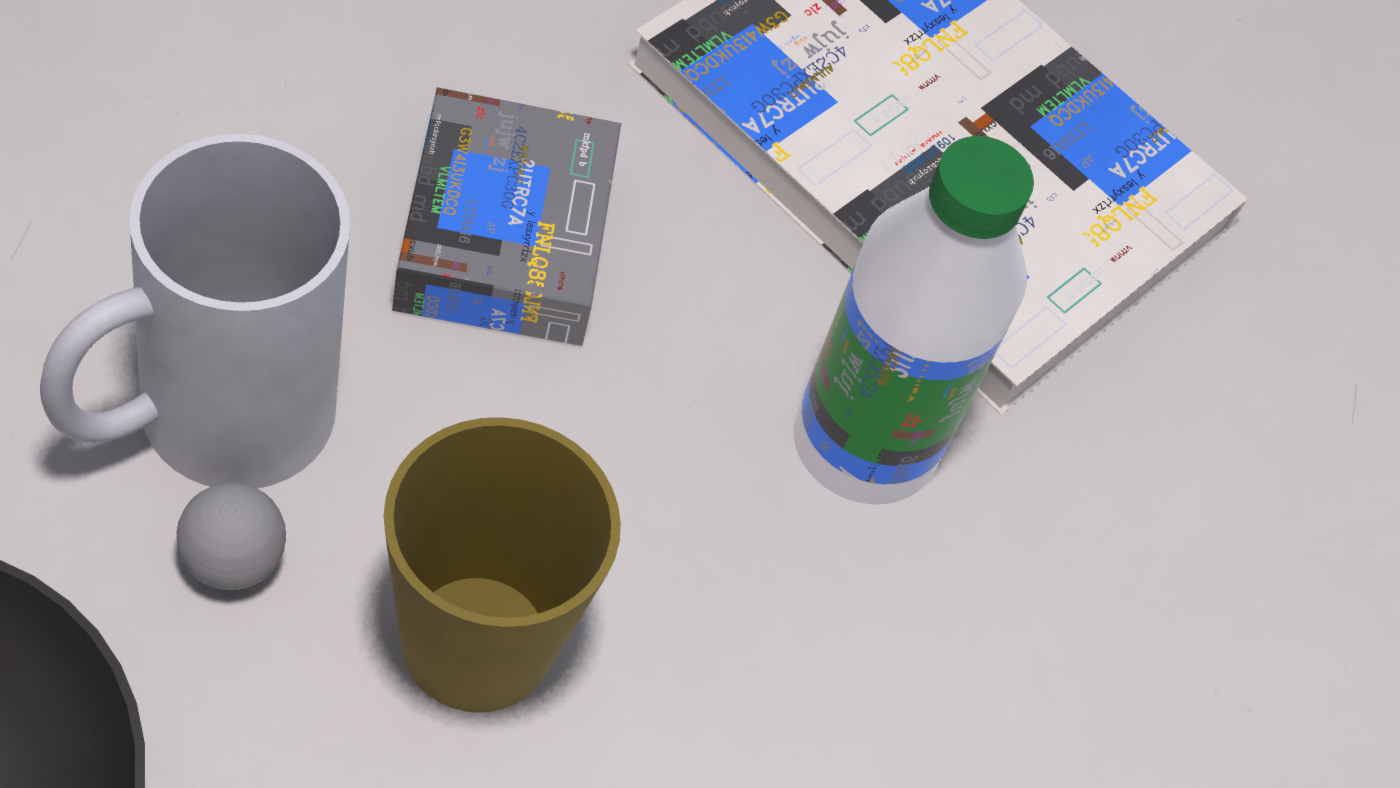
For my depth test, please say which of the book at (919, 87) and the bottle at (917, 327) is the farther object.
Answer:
The book
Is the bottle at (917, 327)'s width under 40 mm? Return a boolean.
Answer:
False
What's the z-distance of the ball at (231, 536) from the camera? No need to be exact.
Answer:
~756 mm
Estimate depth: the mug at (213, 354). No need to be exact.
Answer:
~730 mm
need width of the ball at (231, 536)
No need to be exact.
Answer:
~34 mm
